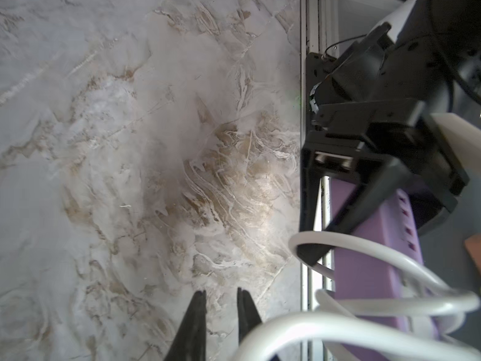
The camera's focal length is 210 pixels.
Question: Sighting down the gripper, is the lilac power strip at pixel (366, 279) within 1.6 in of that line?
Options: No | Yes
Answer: No

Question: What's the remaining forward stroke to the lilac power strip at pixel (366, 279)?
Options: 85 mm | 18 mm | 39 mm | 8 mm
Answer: 18 mm

